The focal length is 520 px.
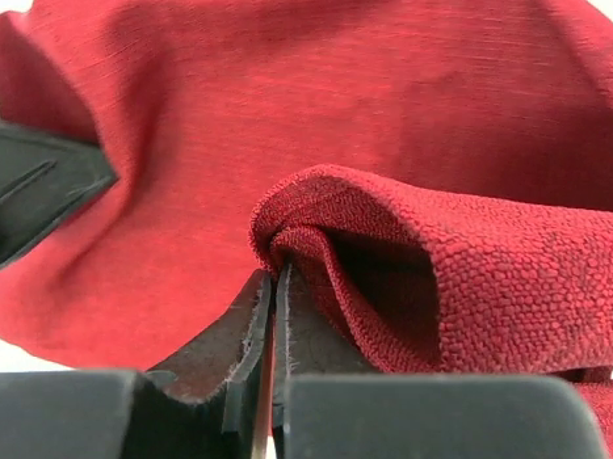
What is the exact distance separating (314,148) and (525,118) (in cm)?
7.6

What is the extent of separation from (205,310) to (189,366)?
0.555ft

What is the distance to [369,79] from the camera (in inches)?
7.28

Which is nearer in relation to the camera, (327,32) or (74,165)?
(327,32)

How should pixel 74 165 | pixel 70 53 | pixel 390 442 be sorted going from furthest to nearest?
pixel 74 165
pixel 70 53
pixel 390 442

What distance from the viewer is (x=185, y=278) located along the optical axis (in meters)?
0.242

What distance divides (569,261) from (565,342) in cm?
1.5

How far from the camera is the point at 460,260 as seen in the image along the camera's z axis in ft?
0.316

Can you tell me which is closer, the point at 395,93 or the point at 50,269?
the point at 395,93

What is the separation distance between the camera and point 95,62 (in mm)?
201

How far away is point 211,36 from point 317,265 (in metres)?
0.109

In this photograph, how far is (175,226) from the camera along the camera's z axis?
0.770ft

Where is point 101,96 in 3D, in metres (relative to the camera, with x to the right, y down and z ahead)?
(-0.083, -0.054, 0.207)

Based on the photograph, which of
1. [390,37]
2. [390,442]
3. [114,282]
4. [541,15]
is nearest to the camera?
[390,442]

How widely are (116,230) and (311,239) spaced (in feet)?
0.471

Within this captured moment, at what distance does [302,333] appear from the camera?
95mm

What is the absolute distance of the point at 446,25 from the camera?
17.2cm

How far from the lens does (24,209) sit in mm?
214

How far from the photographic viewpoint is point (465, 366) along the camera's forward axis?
9.9 cm

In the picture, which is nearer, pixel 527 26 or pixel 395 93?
pixel 527 26

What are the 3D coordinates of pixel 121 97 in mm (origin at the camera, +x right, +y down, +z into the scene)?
(-76, -54, 209)

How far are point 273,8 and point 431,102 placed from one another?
66mm

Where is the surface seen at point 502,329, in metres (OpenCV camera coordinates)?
(0.036, 0.019, 0.097)
